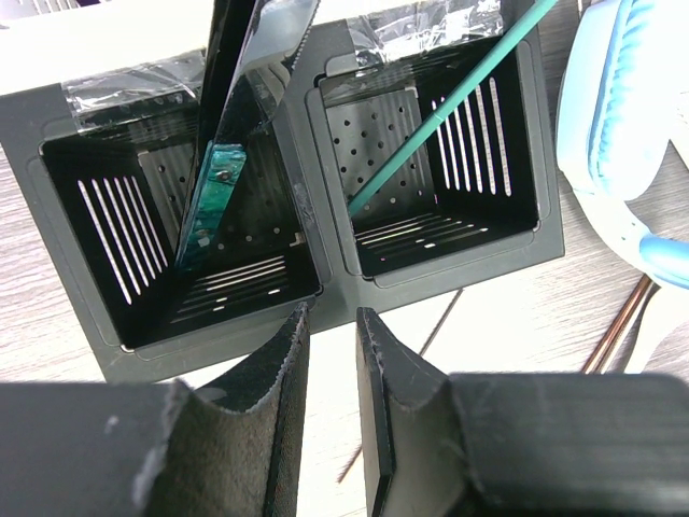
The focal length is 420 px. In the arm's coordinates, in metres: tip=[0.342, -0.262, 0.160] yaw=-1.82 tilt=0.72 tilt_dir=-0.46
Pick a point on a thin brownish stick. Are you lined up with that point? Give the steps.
Thin brownish stick: at (453, 304)
Going straight down, the gripper lands at: (330, 303)
Error right in the picture ≈ 0.114 m
Error up in the picture ≈ -0.044 m
Picture right, in the arm's axes = (cos(yaw), sin(yaw)) = (cos(-1.82), sin(-1.82)) = (-0.247, -0.969)
Picture up, in the arm's axes = (-sin(yaw), cos(yaw)) = (0.969, -0.247)
Move = error right × picture right + error up × picture up = 0.114 × (-0.247, -0.969) + (-0.044) × (0.969, -0.247) = (-0.071, -0.100) m
Target = tip + move = (0.342, -0.262) + (-0.071, -0.100) = (0.271, -0.362) m
Length of the move = √((-0.071)² + (-0.100)²) = 0.123 m
Lined up (within 0.02 m)? 0.123 ≥ 0.02, so no
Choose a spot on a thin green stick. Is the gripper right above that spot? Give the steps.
Thin green stick: at (450, 105)
Going straight down, the gripper lands at: (330, 303)
Error right in the picture ≈ 0.053 m
Error up in the picture ≈ 0.076 m
Picture right, in the arm's axes = (cos(yaw), sin(yaw)) = (cos(-1.82), sin(-1.82)) = (-0.247, -0.969)
Picture up, in the arm's axes = (-sin(yaw), cos(yaw)) = (0.969, -0.247)
Move = error right × picture right + error up × picture up = 0.053 × (-0.247, -0.969) + 0.076 × (0.969, -0.247) = (0.061, -0.070) m
Target = tip + move = (0.342, -0.262) + (0.061, -0.070) = (0.403, -0.332) m
Length of the move = √(0.061² + (-0.070)²) = 0.093 m
Lined up (within 0.02 m)? 0.093 ≥ 0.02, so no
